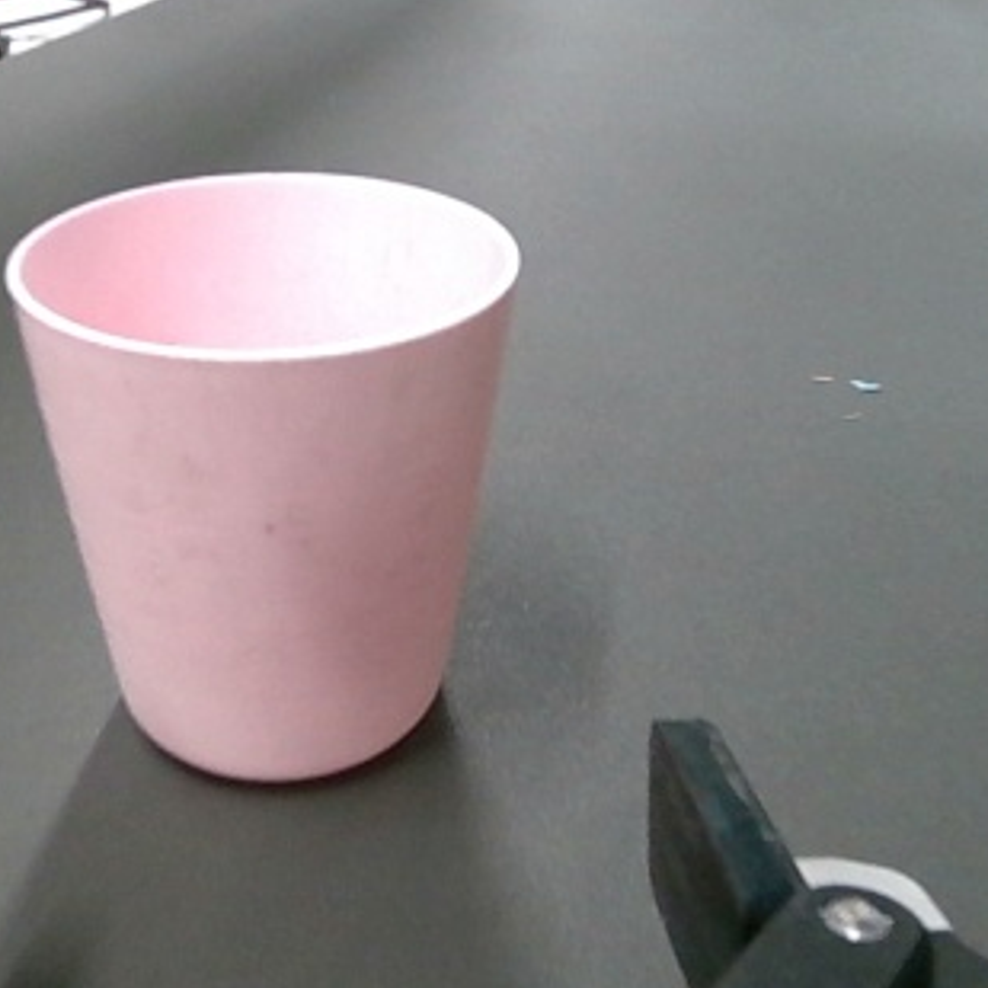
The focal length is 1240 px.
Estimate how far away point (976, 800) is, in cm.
19.3
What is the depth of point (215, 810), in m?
0.19
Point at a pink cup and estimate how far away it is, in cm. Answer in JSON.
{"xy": [225, 545], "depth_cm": 17.2}
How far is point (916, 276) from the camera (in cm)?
39.2
